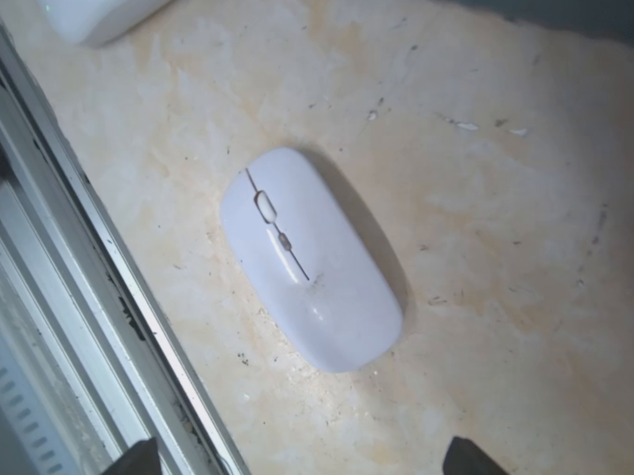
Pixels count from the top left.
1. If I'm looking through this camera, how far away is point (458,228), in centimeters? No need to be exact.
15 cm
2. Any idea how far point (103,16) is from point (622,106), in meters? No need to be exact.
0.23 m
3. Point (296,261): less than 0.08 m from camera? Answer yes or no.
No
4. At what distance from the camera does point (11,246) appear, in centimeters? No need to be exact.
20 cm
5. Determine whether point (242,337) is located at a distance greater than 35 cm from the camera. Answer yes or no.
No
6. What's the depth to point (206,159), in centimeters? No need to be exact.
17 cm
